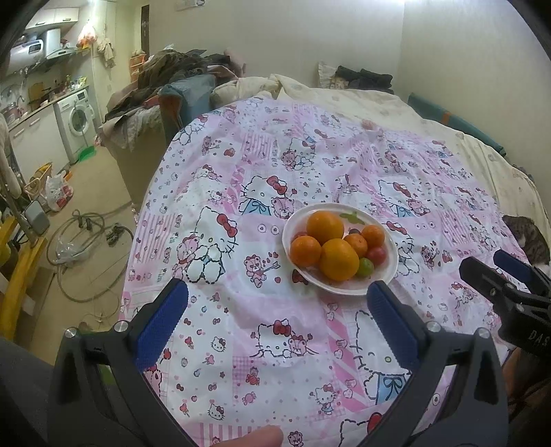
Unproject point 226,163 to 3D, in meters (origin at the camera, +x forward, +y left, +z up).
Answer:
(0.471, 0.117, 0.134)

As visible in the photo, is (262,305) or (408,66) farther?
(408,66)

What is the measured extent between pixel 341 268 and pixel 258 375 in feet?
0.568

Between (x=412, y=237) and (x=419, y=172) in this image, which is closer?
(x=412, y=237)

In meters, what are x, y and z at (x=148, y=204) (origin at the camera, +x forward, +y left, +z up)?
(0.351, 0.246, 0.031)

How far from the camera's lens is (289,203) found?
1.313 feet

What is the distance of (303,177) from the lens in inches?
18.00

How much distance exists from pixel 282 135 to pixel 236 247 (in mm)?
406

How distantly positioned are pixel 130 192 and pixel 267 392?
3.288 ft

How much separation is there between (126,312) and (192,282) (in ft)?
0.453

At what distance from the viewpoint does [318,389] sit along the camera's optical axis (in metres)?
0.177

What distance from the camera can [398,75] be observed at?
1274 mm

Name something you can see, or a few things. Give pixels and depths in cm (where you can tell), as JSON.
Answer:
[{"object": "white plate", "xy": [391, 272], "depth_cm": 28.6}, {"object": "cat", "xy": [530, 237]}, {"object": "cream duvet", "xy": [344, 100], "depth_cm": 111.5}, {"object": "pink Hello Kitty cloth", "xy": [262, 193], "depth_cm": 40.9}, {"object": "washing machine", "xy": [78, 120]}]

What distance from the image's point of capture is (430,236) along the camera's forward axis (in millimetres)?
356

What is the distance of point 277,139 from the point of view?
1.913 ft

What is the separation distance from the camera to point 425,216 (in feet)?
1.305

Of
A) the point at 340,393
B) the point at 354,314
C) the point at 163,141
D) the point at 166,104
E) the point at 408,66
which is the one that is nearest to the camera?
the point at 340,393

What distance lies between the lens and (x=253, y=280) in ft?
0.900
